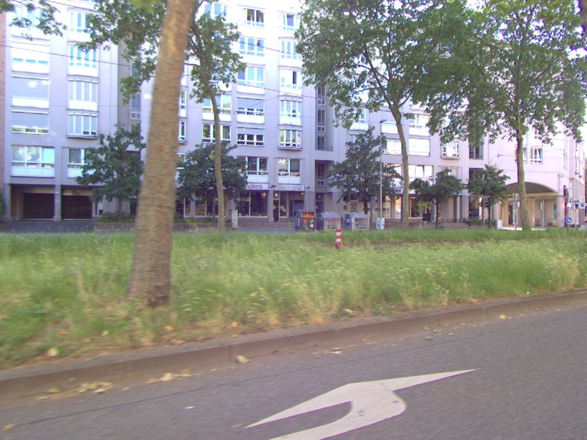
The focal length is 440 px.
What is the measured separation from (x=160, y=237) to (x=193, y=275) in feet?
4.47

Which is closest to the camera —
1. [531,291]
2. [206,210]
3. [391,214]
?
[531,291]

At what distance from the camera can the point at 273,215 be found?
153 ft

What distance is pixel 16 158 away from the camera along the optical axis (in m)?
35.0

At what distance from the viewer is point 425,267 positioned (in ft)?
24.3

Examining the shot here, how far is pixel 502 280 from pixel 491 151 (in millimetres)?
47789

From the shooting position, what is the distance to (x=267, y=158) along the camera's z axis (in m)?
41.8

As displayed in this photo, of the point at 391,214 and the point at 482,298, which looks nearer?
the point at 482,298

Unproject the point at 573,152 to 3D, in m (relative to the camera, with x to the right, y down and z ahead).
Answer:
(39.42, -9.14, 63.18)

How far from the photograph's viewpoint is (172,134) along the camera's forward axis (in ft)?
18.3

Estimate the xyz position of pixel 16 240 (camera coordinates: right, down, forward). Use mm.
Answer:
(-8085, 581, 12845)

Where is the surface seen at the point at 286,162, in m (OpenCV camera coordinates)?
(-0.73, -5.35, 42.53)

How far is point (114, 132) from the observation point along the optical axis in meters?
37.4

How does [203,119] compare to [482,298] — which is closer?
[482,298]

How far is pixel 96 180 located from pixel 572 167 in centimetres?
6166

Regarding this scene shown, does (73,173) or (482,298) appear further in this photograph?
(73,173)

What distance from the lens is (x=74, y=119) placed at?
35949 millimetres

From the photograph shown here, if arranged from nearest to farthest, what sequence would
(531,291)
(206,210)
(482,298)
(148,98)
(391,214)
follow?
(148,98), (482,298), (531,291), (206,210), (391,214)

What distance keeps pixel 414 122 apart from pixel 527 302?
4292 centimetres

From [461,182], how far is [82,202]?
4277cm

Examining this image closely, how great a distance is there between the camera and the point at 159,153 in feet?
18.0

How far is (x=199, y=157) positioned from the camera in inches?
1420

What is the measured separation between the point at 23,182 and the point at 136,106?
12.8 metres
